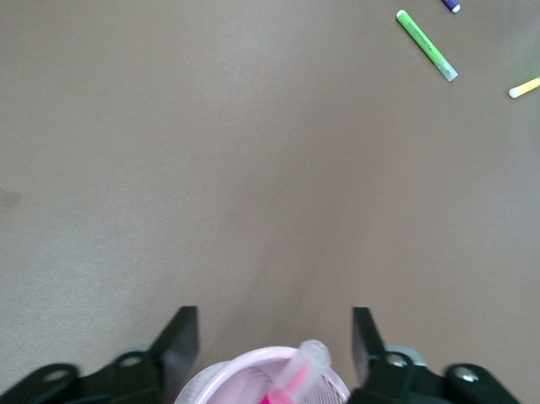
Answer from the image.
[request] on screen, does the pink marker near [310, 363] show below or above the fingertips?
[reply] Below.
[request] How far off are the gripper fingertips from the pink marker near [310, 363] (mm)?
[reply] Roughly 32 millimeters.
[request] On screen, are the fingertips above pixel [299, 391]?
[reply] Yes.
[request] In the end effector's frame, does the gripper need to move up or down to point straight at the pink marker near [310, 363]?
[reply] Down.
